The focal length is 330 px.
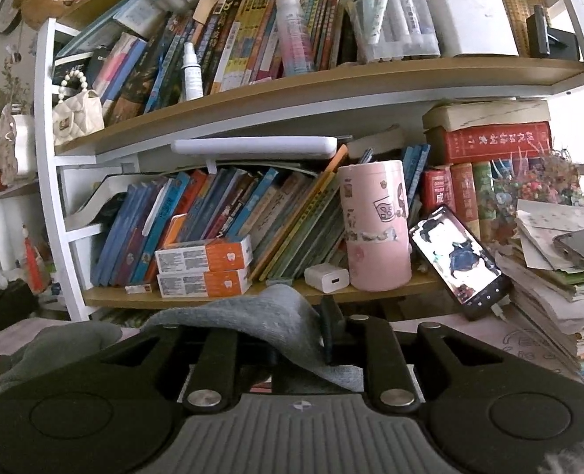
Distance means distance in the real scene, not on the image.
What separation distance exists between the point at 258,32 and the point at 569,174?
53.8cm

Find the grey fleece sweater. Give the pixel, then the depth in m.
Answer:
(267,319), 0.089 m

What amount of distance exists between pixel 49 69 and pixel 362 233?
2.104 ft

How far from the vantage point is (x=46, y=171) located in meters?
0.466

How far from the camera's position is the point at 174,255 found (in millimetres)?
475

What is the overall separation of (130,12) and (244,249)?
1.495 ft

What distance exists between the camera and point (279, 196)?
497 mm

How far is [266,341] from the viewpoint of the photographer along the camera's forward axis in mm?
86

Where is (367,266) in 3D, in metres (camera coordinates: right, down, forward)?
(0.095, 0.038, 0.406)

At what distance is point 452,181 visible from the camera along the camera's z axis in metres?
0.474

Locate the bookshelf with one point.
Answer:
(311, 87)

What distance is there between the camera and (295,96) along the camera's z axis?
435 millimetres

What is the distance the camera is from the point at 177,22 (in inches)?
17.99

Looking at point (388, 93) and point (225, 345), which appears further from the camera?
point (388, 93)

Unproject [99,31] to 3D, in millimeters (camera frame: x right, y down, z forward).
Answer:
(-355, -369, 431)

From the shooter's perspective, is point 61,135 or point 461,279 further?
point 61,135

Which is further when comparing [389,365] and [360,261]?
[360,261]

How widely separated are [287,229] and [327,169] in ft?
0.349

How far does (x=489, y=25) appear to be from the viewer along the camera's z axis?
30.1cm
